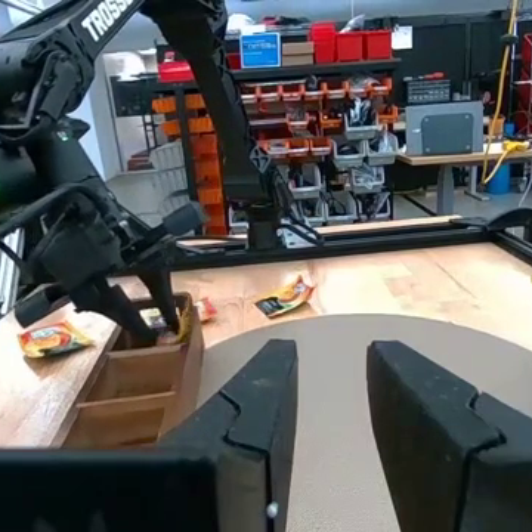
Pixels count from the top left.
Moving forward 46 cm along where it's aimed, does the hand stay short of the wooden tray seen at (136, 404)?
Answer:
No.
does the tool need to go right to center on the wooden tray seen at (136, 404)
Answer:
No.
